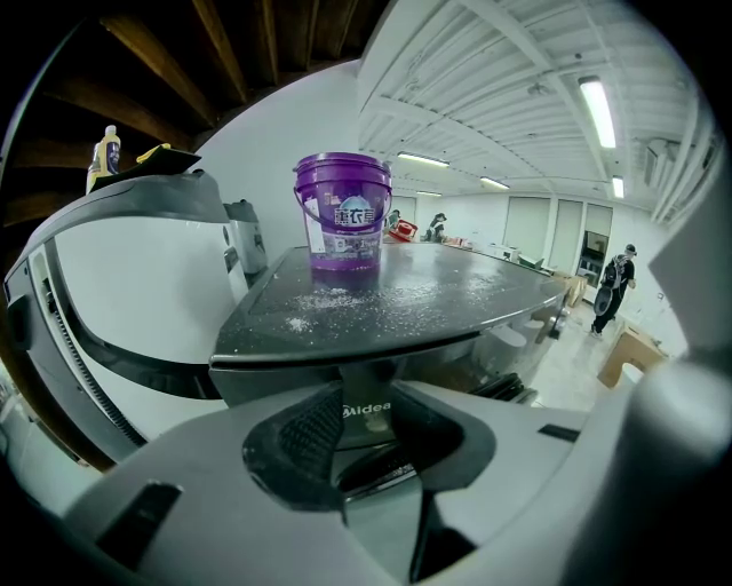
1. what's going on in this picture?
a gripper is in front of a dark midea appliance with a purple bucket and spilled white bits on it, in a white room with people and ceiling lights in the background.
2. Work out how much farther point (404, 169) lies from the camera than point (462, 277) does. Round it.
Seen from the camera, point (404, 169) lies further off than point (462, 277) by about 151 in.
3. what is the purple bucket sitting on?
the dark top of the midea appliance
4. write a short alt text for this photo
fisheye view of a purple bucket on a dark appliance with white powder scattered on top.
